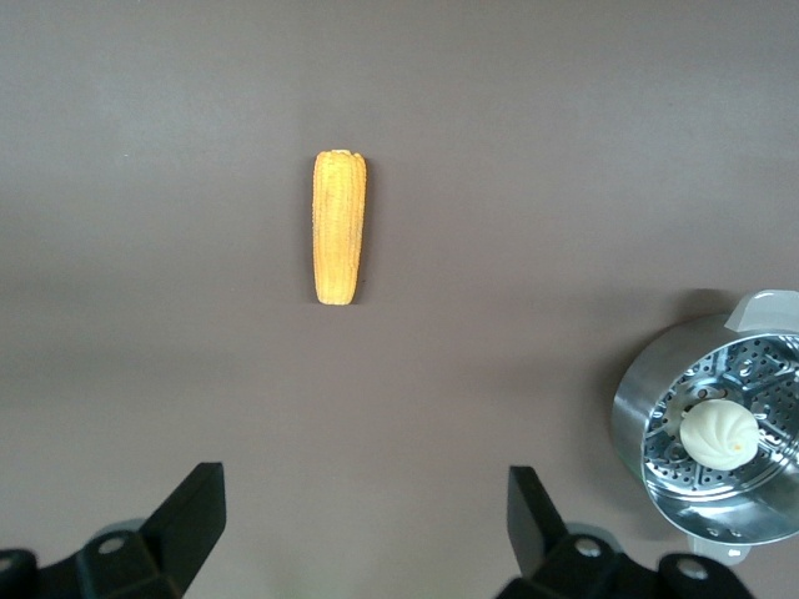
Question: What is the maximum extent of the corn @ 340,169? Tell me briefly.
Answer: Somewhere around 152 mm.

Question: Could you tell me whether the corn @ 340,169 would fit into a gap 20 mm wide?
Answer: no

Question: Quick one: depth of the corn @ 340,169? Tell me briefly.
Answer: About 460 mm.

